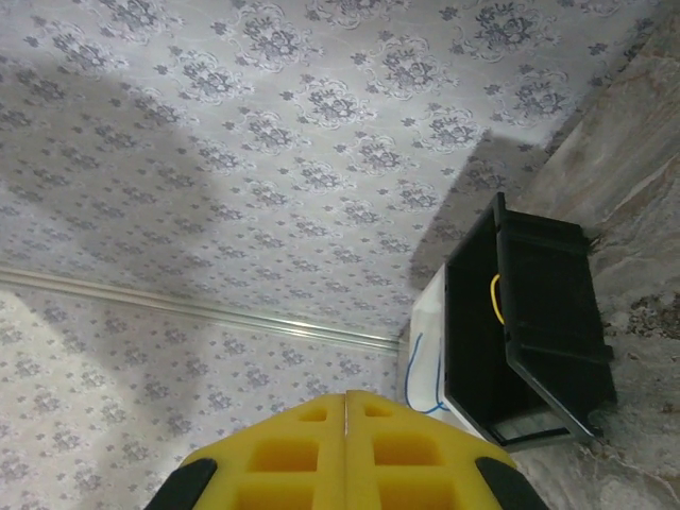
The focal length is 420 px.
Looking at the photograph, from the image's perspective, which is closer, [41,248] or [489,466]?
[489,466]

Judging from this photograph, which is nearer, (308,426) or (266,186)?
(308,426)

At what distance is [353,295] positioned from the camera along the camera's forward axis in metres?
0.803

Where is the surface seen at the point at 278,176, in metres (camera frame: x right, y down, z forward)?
(-0.081, -0.102, 0.539)

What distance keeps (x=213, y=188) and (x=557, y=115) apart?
1.409 feet

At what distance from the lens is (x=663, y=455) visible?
0.771 feet

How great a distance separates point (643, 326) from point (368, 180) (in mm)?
333

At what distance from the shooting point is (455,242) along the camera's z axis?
23.96 inches

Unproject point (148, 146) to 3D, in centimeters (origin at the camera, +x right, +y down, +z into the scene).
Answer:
(-24.3, -13.8, 52.0)

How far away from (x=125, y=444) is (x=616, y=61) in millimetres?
944

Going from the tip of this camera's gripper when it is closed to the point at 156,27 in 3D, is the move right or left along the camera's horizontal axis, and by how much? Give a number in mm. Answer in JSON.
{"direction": "left", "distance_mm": 173}

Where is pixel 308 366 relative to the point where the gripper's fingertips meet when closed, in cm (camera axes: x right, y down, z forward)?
(-7.4, 20.9, 82.4)

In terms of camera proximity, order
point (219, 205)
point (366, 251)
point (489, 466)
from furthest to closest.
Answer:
1. point (366, 251)
2. point (219, 205)
3. point (489, 466)

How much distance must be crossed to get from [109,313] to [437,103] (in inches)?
32.62

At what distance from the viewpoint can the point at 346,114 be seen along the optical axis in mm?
439

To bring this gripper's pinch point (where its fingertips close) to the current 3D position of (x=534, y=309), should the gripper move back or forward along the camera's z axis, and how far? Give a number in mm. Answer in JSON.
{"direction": "forward", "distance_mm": 193}

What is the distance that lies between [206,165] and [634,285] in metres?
0.475

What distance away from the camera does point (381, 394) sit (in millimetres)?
910

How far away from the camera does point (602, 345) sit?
0.921 feet

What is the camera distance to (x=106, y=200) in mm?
633

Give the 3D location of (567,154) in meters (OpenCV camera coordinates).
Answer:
(0.212, -0.095, 0.386)

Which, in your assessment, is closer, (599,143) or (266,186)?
(599,143)

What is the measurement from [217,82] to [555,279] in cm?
36.8

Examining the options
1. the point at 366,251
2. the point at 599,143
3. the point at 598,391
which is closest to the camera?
the point at 598,391

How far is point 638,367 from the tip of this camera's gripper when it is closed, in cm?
25.6

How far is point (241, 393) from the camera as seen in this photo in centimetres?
86.6

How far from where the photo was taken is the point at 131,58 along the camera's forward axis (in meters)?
0.414
